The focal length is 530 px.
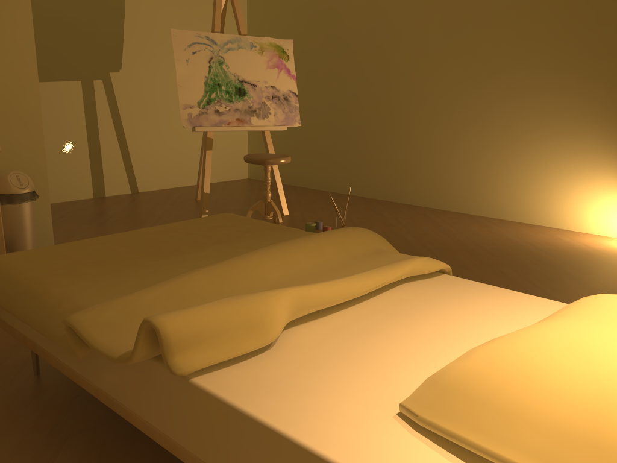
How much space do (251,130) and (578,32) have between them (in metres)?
2.56

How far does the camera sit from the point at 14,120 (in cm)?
316

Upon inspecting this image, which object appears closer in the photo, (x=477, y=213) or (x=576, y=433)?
(x=576, y=433)

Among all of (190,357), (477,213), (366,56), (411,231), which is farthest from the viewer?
(366,56)

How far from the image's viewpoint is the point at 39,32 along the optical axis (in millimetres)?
4486

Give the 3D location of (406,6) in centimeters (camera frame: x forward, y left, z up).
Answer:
(481, -88, 203)

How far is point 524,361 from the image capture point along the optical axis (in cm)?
93

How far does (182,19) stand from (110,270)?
178 inches

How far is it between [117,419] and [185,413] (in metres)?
0.60

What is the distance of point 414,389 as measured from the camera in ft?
3.61

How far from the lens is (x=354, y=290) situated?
1.49 metres

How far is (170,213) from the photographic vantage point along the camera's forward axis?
452cm

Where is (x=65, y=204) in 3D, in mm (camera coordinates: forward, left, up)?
(4794, 2181, 246)

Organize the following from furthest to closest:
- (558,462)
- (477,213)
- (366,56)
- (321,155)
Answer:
(321,155), (366,56), (477,213), (558,462)

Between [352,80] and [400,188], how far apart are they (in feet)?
3.91

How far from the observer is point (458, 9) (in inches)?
177

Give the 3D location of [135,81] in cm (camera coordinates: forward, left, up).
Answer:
(522, 169, 147)

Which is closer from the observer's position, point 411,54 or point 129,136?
point 411,54

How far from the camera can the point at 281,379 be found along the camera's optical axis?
1.13 meters

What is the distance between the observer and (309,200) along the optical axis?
17.1 ft

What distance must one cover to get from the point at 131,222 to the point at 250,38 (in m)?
1.74

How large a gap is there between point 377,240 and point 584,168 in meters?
2.78
